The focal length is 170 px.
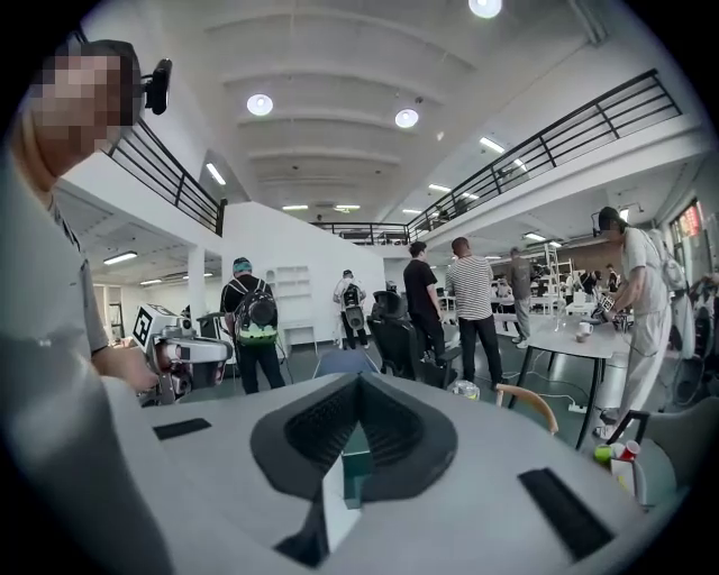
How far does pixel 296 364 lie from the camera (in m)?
2.983

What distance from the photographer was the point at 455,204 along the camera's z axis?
155.04 inches

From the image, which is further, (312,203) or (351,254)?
(312,203)

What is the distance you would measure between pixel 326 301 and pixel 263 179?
5868mm

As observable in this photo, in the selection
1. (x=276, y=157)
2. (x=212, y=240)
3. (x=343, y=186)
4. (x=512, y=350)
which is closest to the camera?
(x=512, y=350)

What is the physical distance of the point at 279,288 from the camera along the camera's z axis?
3.568 m

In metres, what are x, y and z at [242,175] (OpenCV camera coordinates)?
(-3.810, -3.650, 4.218)

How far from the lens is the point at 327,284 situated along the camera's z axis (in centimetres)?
389.1

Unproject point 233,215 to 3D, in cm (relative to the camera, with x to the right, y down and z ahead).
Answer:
(-311.6, -180.8, 339.9)

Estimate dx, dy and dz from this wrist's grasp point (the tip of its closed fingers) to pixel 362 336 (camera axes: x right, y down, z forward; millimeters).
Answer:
(51, 954, 3391)

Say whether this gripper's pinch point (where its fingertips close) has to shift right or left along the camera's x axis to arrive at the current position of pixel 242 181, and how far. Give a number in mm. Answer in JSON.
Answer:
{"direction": "left", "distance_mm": 3814}

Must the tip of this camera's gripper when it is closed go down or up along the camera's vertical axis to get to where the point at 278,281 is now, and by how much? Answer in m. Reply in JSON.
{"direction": "up", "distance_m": 0.217}

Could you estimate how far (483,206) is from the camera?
9.389 feet

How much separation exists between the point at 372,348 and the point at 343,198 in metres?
7.130

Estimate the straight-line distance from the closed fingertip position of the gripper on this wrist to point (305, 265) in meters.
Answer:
3.903

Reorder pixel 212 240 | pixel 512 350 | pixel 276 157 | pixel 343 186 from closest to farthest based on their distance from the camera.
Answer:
pixel 512 350 → pixel 212 240 → pixel 276 157 → pixel 343 186

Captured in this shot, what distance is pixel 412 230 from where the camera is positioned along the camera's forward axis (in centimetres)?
633.3

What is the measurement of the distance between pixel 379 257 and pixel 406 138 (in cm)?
447.3

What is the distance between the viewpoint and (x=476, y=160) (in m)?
4.460

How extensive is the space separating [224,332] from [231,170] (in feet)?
15.045

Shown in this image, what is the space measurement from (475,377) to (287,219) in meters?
4.676

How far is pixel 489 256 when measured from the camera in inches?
240.34

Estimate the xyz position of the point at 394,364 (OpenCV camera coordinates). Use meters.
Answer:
(0.248, 0.543, 1.141)

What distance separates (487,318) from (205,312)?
4.465m

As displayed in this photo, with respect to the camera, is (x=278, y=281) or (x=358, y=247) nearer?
(x=278, y=281)

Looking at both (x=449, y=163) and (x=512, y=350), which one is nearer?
(x=512, y=350)

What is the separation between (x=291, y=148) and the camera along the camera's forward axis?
4.512 metres
